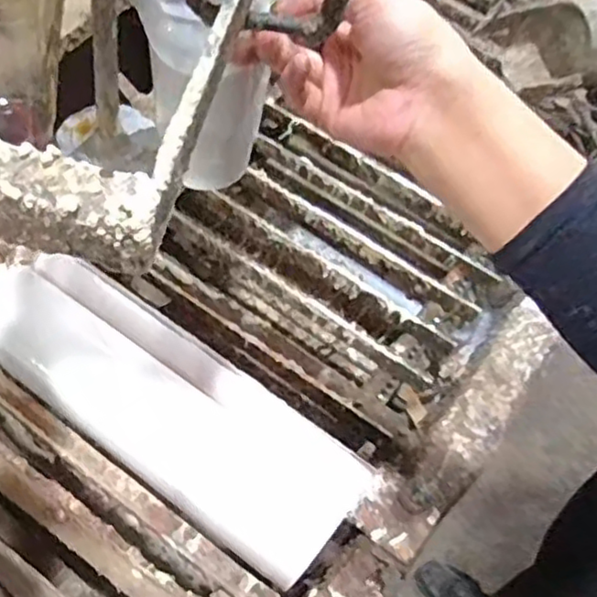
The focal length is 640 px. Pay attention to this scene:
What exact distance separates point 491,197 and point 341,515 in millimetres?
369

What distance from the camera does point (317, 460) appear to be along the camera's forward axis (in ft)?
2.152

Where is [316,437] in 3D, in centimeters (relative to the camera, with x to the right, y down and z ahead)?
(1.7, 14.9, 67.2)

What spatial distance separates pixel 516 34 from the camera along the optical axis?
3.571ft

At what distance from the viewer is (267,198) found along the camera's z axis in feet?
2.866

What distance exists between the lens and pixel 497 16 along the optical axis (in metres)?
1.055

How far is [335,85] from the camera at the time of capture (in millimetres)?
411

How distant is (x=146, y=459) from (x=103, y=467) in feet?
0.160

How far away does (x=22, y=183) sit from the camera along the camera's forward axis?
208 mm

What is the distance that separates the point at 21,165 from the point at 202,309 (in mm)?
532

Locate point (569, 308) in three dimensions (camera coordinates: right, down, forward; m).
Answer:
(0.138, 0.010, 0.375)

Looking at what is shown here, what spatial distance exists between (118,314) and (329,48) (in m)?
0.404

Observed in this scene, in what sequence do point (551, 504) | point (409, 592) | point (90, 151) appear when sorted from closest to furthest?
1. point (90, 151)
2. point (409, 592)
3. point (551, 504)

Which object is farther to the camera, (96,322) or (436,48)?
(96,322)

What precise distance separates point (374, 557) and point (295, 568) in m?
0.076

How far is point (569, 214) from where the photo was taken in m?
0.365

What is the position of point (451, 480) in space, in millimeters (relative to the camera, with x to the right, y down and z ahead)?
(153, 191, 674)

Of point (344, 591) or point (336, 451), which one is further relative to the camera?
point (336, 451)

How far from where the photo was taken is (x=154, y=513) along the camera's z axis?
62.2cm

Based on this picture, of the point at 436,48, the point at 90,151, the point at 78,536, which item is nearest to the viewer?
the point at 436,48

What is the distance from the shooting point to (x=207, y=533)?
0.626 meters

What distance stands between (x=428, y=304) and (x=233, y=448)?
1.059 ft

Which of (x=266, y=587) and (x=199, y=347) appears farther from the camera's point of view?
(x=199, y=347)
